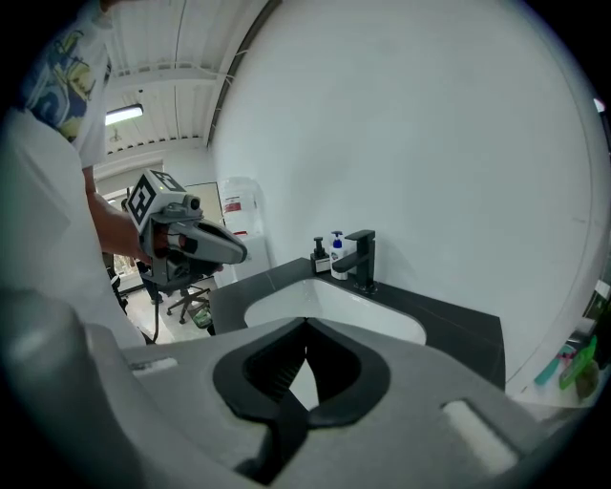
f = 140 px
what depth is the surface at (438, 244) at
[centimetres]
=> It's roughly 28.2 cm from the lens.
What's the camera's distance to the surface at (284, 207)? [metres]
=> I'd say 0.762 m.
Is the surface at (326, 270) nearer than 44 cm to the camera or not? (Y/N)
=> N.
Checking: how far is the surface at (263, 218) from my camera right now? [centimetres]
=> The depth is 102.1 cm.
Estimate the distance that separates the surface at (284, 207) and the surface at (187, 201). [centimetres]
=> approx 60.0 cm
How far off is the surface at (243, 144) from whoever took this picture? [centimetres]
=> Roughly 102.4 cm.
